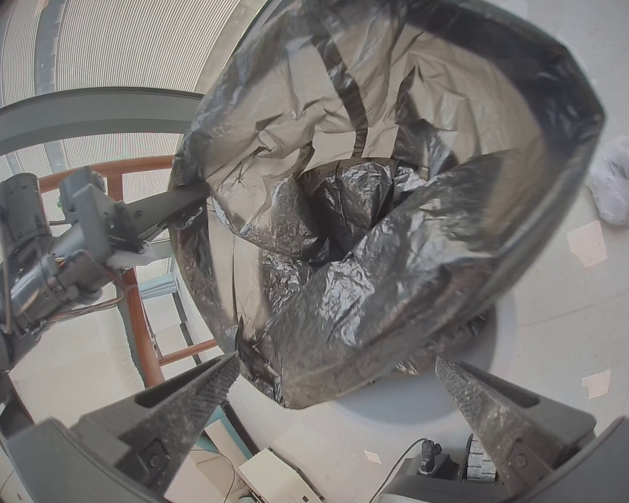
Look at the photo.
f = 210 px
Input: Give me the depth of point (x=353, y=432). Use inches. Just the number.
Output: 21.1
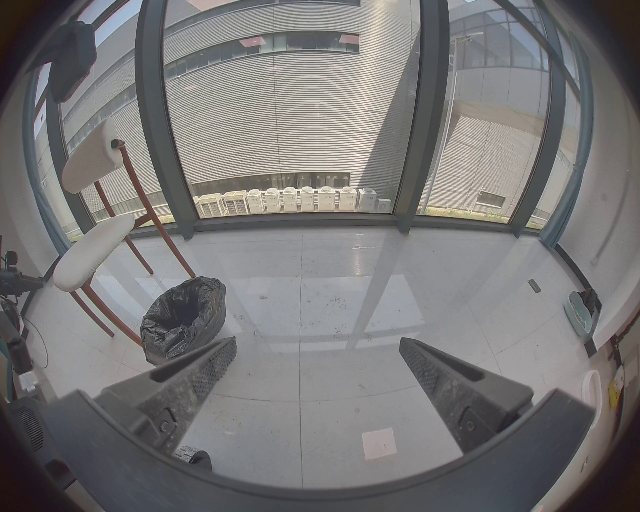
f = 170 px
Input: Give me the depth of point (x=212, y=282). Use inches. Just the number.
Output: 18.9
